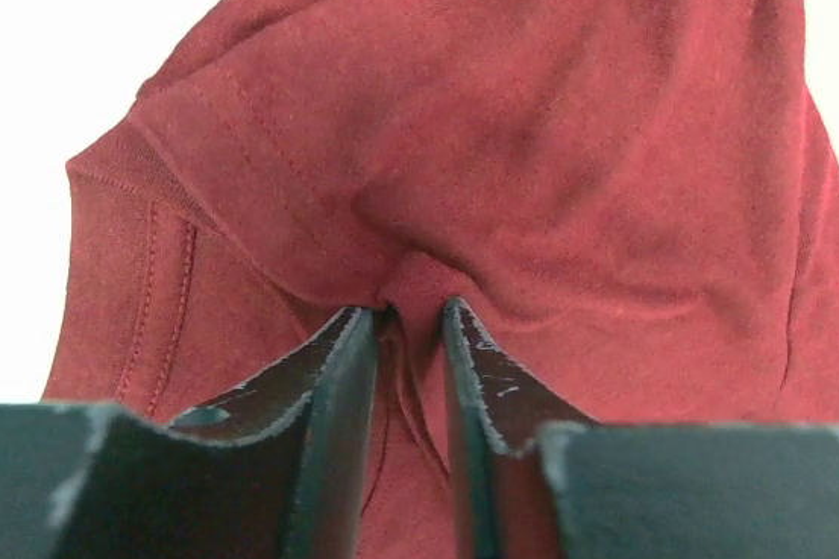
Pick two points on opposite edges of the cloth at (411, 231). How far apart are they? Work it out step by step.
Real size ≈ 21.7 cm
Opposite edges: (63, 327), (820, 120)
Size in the image = sqrt((820 - 63)^2 + (327 - 120)^2) = 785 px
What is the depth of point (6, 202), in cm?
12.6
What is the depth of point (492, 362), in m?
0.099
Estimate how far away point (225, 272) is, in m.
0.142
